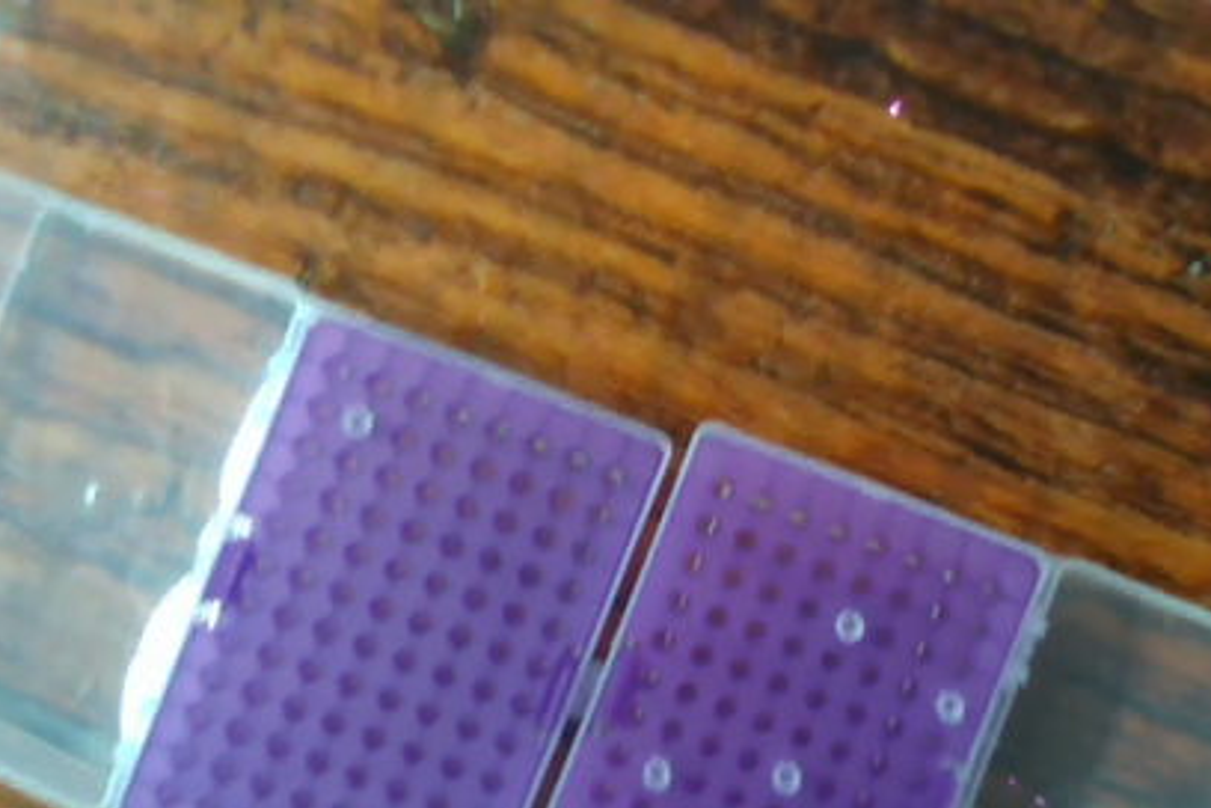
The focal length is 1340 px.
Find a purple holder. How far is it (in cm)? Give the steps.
Pixel: (417, 574)
Opposite edges: (214, 565), (564, 705)
Size in the image = sqrt((564 - 214)^2 + (705 - 565)^2) = 377 px
Actual size ≈ 7.9 cm
Distance = focal length * actual size / size in the image = 1340 * 7.9 / 377 = 28.1 cm
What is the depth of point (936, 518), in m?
0.29
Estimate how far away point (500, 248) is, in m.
0.33
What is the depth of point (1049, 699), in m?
0.33
